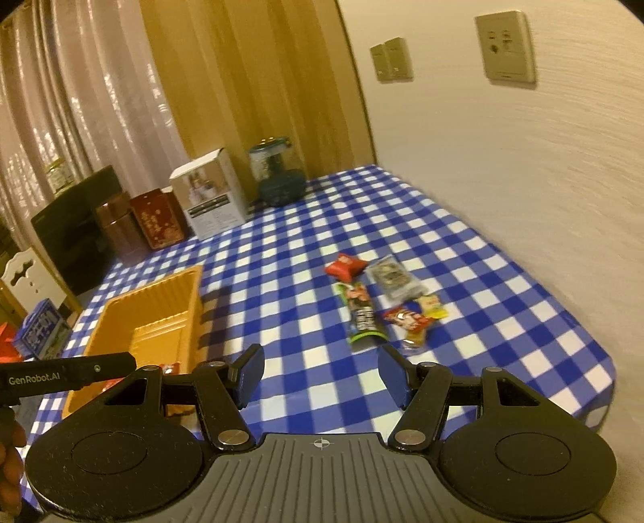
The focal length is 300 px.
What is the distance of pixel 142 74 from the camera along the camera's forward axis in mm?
1126

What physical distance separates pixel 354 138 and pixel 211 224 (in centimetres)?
45.9

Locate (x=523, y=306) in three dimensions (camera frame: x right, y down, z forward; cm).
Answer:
(24.3, 3.4, 30.2)

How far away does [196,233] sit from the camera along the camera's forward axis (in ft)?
2.34

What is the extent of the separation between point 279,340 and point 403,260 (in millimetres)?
216

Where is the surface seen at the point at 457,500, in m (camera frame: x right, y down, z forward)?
(0.024, 0.038, 0.038)

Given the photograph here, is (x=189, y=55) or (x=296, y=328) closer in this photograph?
(x=296, y=328)

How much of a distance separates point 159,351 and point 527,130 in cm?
58.9

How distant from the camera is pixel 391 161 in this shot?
0.72 metres

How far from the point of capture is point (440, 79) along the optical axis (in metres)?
0.37

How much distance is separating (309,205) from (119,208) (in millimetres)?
511

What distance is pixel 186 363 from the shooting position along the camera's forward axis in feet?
0.96

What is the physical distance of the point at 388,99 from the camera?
23.06 inches

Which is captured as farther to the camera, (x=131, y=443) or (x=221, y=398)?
(x=221, y=398)

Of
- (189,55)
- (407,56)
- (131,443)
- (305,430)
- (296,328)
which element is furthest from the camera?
(189,55)

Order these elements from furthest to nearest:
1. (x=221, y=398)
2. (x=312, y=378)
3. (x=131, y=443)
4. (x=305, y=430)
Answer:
(x=312, y=378) → (x=305, y=430) → (x=221, y=398) → (x=131, y=443)

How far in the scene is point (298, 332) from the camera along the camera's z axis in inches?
14.95

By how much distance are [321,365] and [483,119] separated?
1.252 ft

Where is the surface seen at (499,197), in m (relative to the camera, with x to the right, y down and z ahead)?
(0.252, -0.114, 0.360)

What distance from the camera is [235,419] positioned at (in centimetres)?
6.3

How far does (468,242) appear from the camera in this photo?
0.43 m

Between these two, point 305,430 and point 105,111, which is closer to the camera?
point 305,430

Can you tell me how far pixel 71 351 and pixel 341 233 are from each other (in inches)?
24.86
